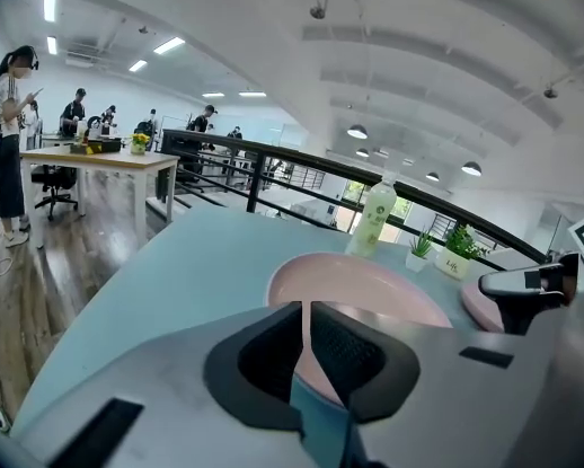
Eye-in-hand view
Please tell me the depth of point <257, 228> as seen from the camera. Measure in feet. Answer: 1.4
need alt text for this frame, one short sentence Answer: Wrist-camera view of a gripper over a table beside a railing, with people working in a bright open room behind.
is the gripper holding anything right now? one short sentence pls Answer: No, there's nothing between the gripper's fingers.
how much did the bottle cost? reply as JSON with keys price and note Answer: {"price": null, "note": "can't tell the price from the photo"}
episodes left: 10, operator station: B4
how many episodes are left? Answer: 10 episodes
